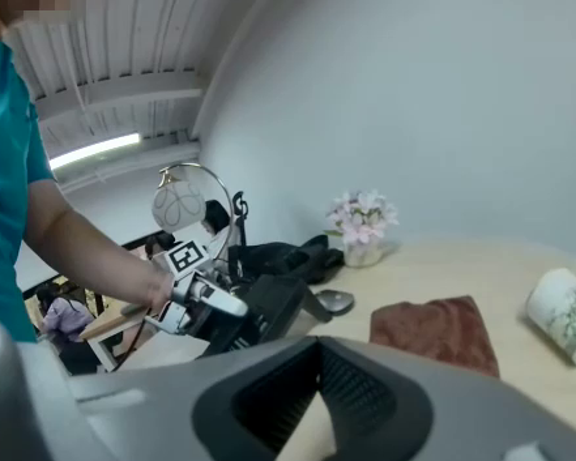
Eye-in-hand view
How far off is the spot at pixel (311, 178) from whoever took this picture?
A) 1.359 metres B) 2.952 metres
A)
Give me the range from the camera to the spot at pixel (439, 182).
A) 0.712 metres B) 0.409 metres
A)
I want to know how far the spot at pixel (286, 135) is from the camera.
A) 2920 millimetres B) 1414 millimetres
B)
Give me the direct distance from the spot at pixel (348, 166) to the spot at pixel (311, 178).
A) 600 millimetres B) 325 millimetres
B)
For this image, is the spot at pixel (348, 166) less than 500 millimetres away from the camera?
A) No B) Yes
A)
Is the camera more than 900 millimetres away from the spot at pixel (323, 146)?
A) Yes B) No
A)
